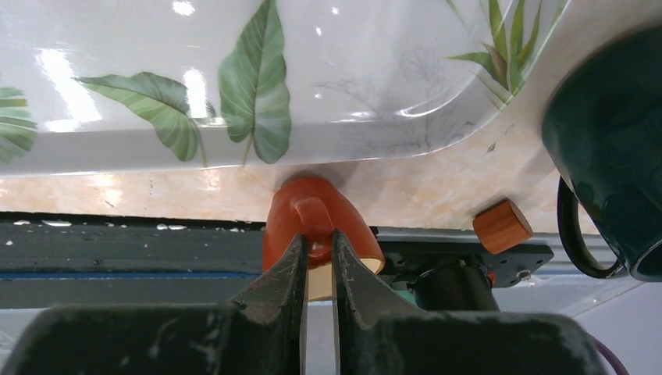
Question: gripper aperture needed for the wooden block located at (501, 225) in mm? Just the number.
Answer: 35

Question: Camera distance of the dark green mug located at (617, 141) in mm? Just the number.
Answer: 139

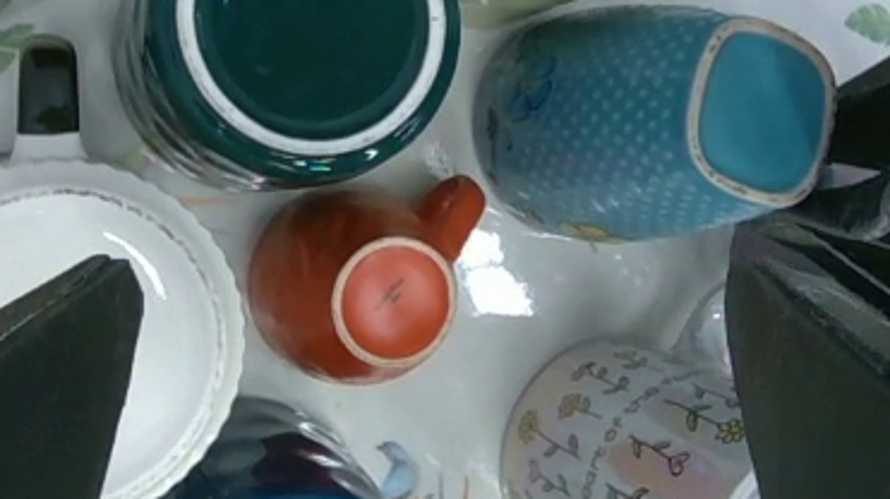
Question: gripper aperture needed for the blue mug located at (653, 116) in mm? Just the number.
Answer: 71

Question: Camera distance of the blue mug located at (653, 116) in mm? Just the number.
Answer: 292

